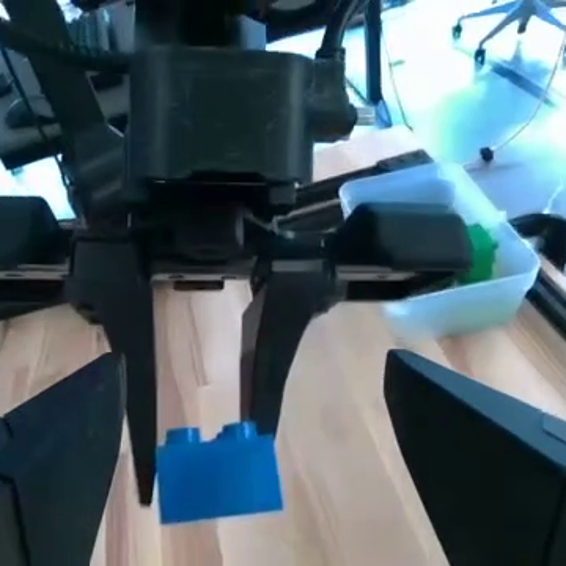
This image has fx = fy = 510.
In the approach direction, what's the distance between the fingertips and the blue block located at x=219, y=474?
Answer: That'd be 0.014 meters.
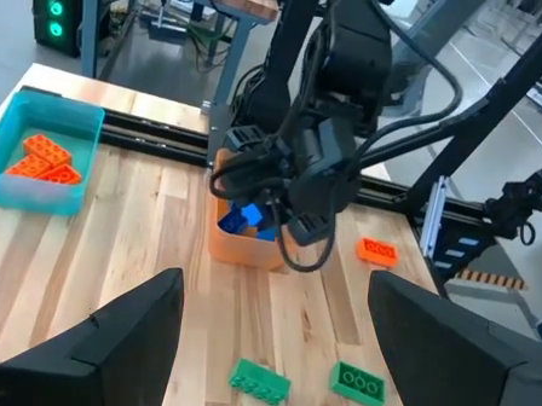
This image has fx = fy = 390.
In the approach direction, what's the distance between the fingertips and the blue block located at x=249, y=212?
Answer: That'd be 0.326 meters.
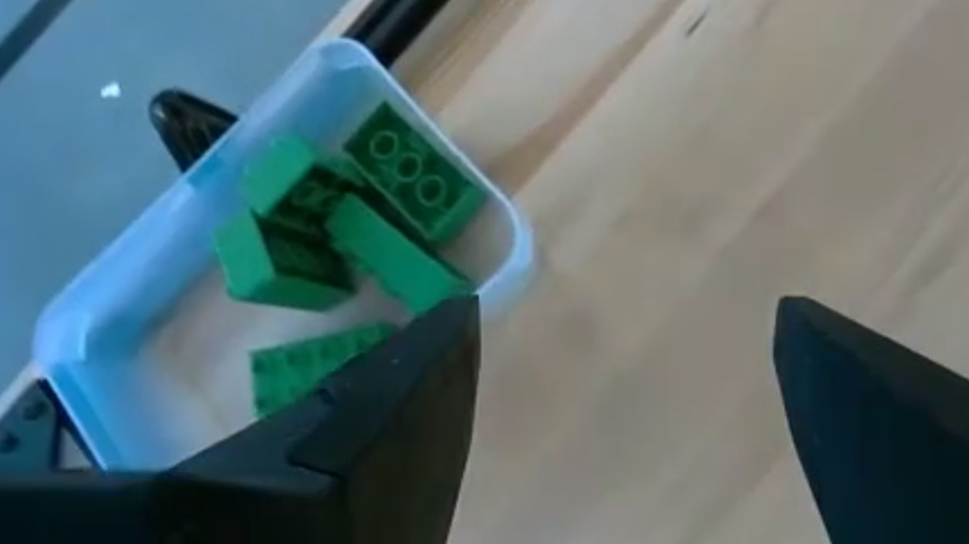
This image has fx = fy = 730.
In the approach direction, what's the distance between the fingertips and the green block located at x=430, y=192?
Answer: That'd be 0.212 meters.
